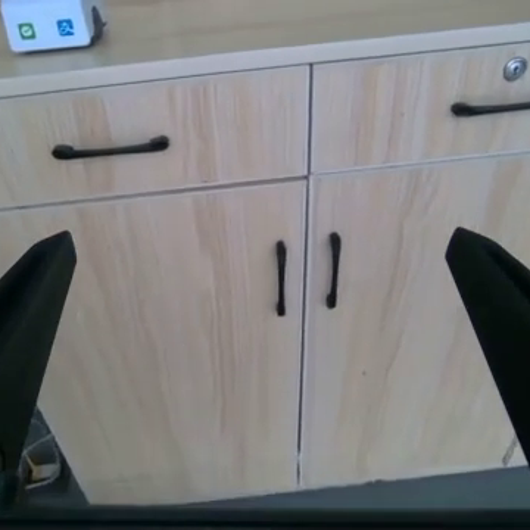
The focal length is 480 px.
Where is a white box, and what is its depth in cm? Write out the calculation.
Pixel: (49, 24)
Edges: (5, 26), (102, 26)
Span in the image = 102 - 5 = 97 px
Actual span ≈ 9.1 cm
Depth = focal length · actual span / span in the image = 480 · 9.1 / 97 = 45.0 cm
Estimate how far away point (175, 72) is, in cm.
41.5
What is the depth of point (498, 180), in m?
0.541
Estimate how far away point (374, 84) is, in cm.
44.7
